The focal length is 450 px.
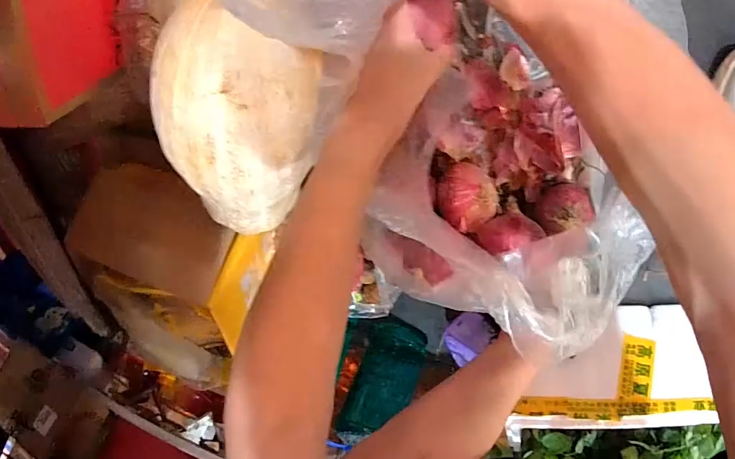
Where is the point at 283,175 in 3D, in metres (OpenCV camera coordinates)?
(-0.073, -0.046, 0.380)

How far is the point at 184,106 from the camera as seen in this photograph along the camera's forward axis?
0.30 metres

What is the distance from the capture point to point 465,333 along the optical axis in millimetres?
775

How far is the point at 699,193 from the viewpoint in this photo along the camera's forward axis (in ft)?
0.40

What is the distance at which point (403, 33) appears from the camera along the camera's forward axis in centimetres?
33.9

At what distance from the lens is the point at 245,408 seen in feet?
0.74

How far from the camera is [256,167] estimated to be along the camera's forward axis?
1.141 ft

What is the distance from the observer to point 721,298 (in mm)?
121

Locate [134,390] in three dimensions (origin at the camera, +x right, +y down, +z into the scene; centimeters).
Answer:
(-63.7, 41.4, 102.0)

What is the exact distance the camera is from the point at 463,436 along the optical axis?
419mm

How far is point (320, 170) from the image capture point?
1.051 ft
